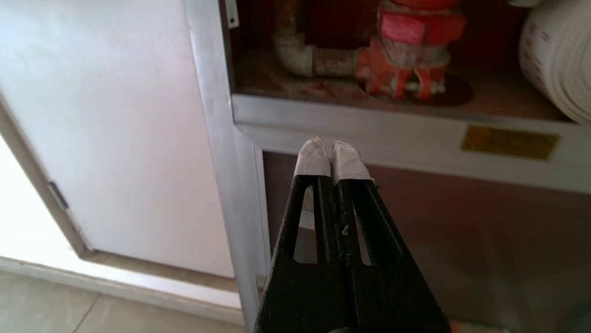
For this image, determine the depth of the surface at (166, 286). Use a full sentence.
Measured from the camera, the surface at (166, 286) is 115.4 cm away.
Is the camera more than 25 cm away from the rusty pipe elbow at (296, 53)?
yep
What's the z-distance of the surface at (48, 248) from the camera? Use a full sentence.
The surface at (48, 248) appears at a camera distance of 117.2 cm.
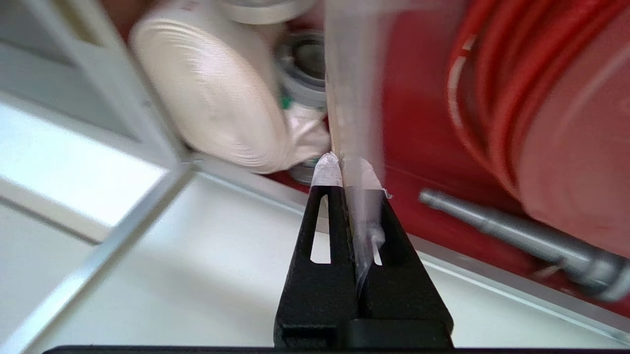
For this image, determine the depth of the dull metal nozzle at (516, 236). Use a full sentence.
Measured from the camera, the dull metal nozzle at (516, 236) is 47.6 cm away.
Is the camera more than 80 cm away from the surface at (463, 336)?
nope
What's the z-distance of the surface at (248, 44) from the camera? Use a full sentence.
The surface at (248, 44) appears at a camera distance of 35.1 cm.
